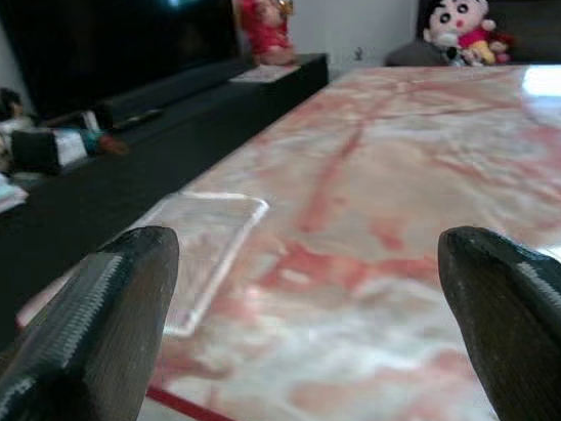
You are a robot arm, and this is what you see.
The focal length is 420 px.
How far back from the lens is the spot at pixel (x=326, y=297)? 0.291 m
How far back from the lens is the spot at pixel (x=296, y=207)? 0.409 m
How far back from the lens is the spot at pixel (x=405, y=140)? 0.529 m
